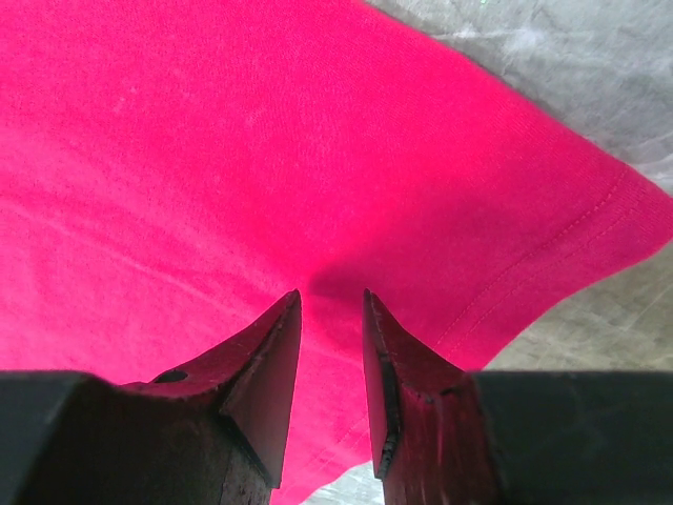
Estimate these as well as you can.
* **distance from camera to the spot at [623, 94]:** 11.1 cm.
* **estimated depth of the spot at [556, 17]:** 10.3 cm.
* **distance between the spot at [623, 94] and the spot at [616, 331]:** 9.3 cm.
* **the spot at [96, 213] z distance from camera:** 16.2 cm.
